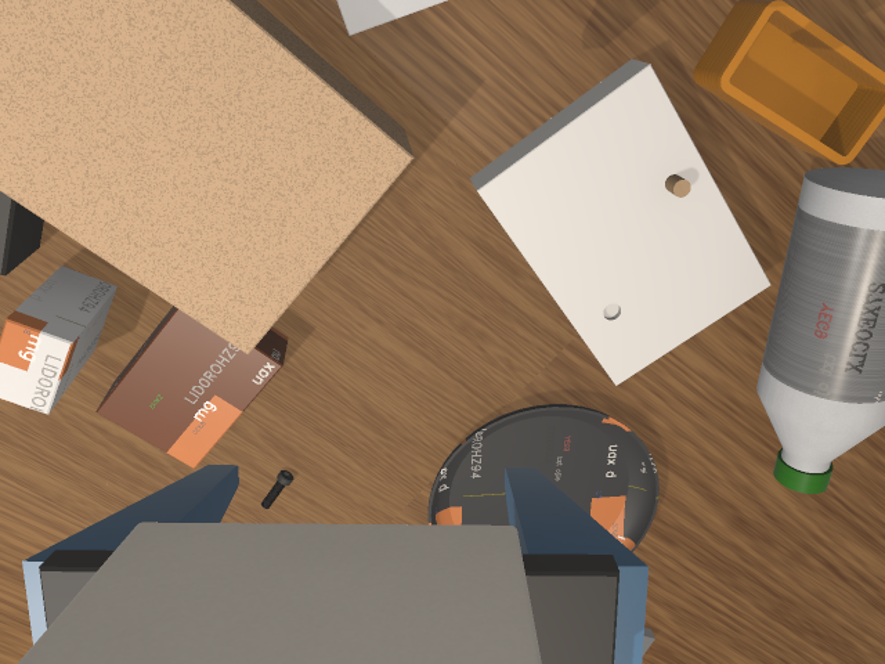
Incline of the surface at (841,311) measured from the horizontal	40 degrees
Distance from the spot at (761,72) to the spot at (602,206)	0.10 m
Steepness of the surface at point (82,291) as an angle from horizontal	90 degrees
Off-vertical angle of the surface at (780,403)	20 degrees
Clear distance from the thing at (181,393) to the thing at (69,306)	0.02 m
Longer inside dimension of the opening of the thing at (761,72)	0.08 m
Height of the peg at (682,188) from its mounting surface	0.01 m
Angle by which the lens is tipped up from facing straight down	26 degrees
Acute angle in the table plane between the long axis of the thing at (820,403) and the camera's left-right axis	89 degrees
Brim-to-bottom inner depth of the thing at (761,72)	0.03 m
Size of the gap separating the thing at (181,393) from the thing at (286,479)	0.05 m
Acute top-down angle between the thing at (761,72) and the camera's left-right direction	29 degrees
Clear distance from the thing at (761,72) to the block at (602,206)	0.02 m
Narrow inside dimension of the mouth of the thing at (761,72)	0.04 m
